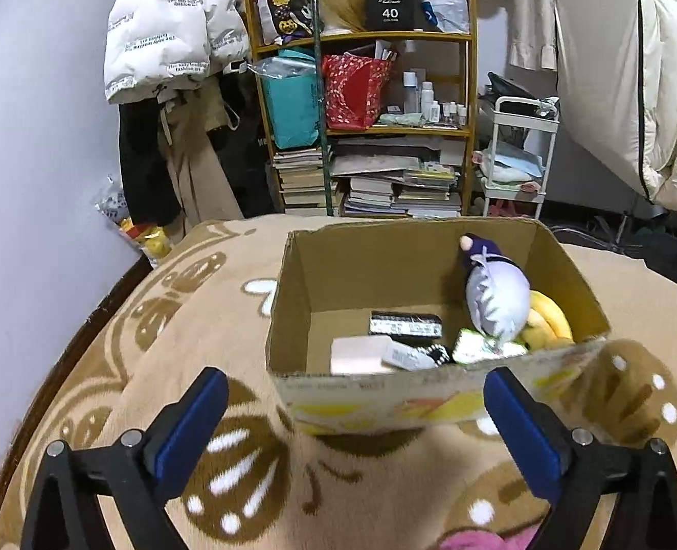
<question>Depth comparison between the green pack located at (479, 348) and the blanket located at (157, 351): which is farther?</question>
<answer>the blanket</answer>
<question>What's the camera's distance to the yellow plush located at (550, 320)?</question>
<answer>about 0.206 metres</answer>
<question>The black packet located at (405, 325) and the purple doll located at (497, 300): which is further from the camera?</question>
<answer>the black packet</answer>
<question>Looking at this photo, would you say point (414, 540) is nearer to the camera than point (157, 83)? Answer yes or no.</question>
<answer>yes</answer>
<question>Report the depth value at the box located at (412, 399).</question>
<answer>about 0.196 metres</answer>
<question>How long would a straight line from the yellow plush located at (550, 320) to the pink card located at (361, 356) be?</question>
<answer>about 0.153 metres</answer>
